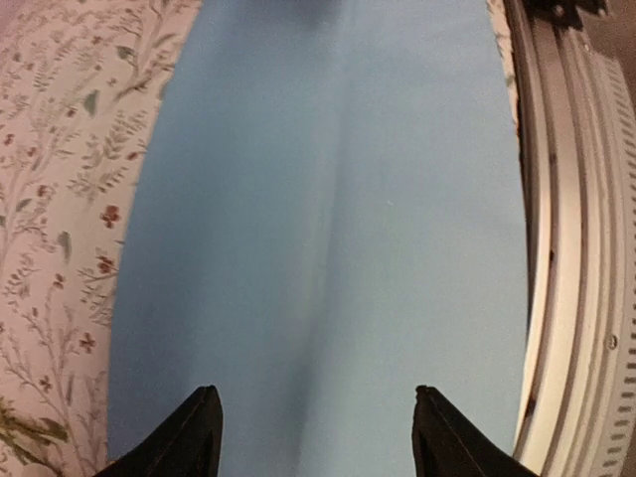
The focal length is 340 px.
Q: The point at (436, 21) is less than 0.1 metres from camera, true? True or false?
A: False.
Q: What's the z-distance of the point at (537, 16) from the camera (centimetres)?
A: About 22.1 centimetres.
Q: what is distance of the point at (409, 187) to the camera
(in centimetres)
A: About 19.3 centimetres.
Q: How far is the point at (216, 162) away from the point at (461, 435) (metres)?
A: About 0.191 metres.
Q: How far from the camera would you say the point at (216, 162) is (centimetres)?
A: About 20.2 centimetres.
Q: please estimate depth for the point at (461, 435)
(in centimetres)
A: About 6.3 centimetres.
